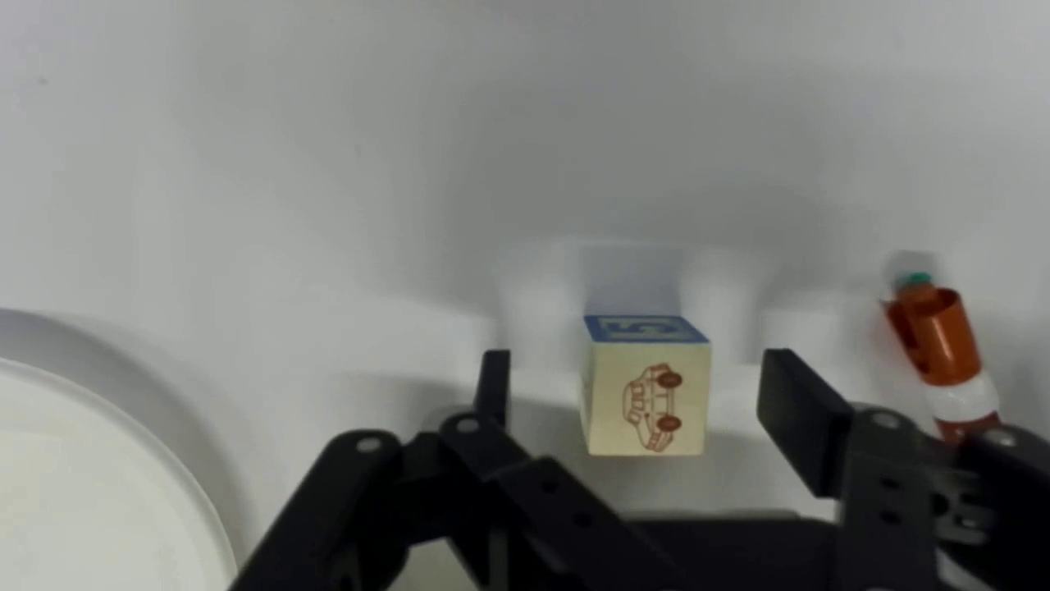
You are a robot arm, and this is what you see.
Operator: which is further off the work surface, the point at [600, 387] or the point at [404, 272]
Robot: the point at [600, 387]
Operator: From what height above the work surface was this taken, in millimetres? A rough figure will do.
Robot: 165mm
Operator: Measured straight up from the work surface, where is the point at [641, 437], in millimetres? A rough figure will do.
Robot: 25mm
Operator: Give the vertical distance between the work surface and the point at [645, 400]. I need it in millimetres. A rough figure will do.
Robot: 25mm
